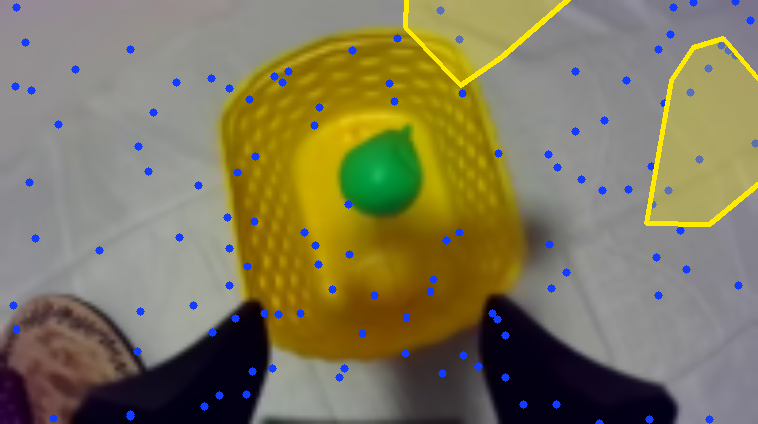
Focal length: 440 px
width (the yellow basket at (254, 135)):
18 cm
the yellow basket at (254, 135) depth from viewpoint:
31 cm
